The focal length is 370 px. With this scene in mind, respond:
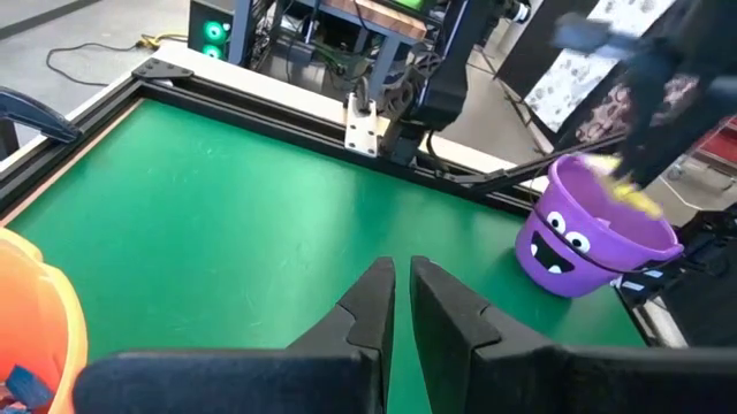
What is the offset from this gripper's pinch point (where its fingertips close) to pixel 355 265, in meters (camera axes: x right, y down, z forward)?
(-0.028, 0.042, 0.307)

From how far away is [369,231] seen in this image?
1.525 feet

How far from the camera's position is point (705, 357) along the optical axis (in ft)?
0.12

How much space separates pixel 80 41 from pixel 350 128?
2376 millimetres

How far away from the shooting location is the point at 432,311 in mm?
79

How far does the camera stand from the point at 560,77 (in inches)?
135.99

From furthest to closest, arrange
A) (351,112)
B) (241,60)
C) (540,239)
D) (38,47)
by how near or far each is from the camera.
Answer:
(38,47), (241,60), (351,112), (540,239)

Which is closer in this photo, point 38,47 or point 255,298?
point 255,298

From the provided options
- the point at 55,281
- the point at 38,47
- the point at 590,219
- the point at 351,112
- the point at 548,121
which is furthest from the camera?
the point at 548,121

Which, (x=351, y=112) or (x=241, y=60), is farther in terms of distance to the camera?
(x=241, y=60)

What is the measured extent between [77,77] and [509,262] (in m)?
2.29

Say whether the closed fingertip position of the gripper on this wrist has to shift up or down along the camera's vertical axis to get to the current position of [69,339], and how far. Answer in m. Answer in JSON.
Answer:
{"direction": "down", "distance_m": 0.033}

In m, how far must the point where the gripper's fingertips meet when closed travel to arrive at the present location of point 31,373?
0.24

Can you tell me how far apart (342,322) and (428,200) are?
1.660 ft

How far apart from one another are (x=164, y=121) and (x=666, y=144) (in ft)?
1.73

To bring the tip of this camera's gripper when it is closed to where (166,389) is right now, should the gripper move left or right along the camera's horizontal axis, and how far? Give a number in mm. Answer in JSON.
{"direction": "left", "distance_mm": 30}

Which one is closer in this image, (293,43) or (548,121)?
(293,43)

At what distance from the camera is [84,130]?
0.39 metres

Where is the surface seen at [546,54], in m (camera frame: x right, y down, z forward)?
(1.677, -1.491, 3.538)

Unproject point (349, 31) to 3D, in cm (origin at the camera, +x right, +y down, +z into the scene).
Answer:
(-15.6, -130.2, 270.3)

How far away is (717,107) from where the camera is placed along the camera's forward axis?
0.804ft

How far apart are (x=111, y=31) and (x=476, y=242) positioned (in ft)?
9.06

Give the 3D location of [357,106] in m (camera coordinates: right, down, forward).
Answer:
(-0.023, -0.183, 0.656)

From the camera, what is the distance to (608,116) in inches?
119.66

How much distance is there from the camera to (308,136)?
0.54 metres

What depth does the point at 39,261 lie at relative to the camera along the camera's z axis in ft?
0.55

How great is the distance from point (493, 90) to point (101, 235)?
4.31 m
